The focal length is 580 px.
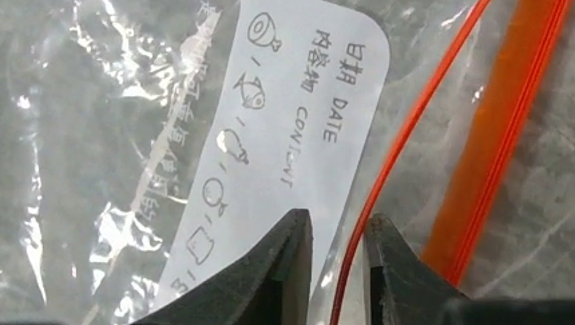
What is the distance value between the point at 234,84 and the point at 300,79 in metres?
0.024

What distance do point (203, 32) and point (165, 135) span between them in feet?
0.121

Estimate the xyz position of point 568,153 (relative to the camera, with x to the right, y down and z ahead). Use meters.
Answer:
(0.070, -0.002, 0.136)

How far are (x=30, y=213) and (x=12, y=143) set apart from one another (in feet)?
0.094

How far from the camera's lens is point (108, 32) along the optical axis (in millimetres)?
214

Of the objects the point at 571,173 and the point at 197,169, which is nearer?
the point at 571,173

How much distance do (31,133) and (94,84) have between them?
37mm

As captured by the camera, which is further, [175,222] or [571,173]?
[175,222]

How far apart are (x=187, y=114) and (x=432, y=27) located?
8.6 centimetres

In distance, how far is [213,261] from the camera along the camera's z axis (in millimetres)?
190

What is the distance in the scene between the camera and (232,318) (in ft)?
0.273

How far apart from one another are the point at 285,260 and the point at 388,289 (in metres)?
0.027

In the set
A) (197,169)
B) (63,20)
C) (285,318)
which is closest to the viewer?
(285,318)

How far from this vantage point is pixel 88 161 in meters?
0.219

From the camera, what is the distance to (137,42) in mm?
207

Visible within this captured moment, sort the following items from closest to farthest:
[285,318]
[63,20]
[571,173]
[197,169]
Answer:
[285,318] → [571,173] → [197,169] → [63,20]

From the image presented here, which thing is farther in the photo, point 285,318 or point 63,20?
point 63,20

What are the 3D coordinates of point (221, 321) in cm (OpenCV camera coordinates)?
(-0.9, 2.2, 8.3)

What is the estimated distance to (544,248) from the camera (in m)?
0.140

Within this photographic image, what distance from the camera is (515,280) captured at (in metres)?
0.144

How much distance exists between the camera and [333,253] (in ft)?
0.558

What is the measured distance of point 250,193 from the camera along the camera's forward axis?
0.604 ft

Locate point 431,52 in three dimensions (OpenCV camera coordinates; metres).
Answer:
(0.039, -0.030, 0.154)
